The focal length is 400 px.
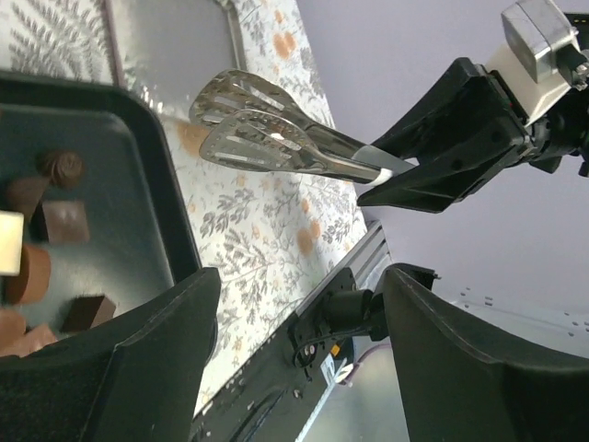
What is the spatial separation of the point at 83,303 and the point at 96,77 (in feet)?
0.60

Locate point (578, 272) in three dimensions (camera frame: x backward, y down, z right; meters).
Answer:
(-0.673, 0.090, 0.502)

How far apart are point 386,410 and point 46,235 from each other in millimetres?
594

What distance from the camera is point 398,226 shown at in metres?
0.81

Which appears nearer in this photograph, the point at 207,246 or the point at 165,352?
the point at 165,352

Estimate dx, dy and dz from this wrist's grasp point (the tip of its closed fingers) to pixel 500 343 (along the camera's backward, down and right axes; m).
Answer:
(0.073, 0.004, 0.038)

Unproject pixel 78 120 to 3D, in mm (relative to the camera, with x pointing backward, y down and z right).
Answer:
(-309, -78, -166)

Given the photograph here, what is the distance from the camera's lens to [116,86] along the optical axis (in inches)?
12.39

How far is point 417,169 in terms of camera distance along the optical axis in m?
0.30

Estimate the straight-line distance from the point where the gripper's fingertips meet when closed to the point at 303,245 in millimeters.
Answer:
403

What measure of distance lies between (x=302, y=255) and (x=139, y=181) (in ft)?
0.86

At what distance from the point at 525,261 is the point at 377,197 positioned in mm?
540

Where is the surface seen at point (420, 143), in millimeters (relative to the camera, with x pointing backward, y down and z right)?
(-333, -66, 107)

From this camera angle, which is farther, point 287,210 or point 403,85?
point 403,85

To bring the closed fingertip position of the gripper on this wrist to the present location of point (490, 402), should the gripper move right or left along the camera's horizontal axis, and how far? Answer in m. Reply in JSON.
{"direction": "right", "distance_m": 0.029}

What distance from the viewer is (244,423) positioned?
0.39m

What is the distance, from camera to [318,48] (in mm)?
743

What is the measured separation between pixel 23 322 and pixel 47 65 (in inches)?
7.35

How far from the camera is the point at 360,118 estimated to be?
2.493 feet

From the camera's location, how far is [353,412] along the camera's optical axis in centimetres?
56.7

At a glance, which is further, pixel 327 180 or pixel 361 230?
pixel 361 230

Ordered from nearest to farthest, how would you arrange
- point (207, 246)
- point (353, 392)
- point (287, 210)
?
point (207, 246) → point (287, 210) → point (353, 392)

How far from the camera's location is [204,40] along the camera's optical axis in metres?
0.46

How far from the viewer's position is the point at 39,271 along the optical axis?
242 mm

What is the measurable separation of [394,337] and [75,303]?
23.6 centimetres

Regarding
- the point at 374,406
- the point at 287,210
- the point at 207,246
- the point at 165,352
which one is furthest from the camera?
the point at 374,406

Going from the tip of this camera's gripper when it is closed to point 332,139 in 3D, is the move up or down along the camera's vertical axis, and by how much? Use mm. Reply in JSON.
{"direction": "up", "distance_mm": 74}
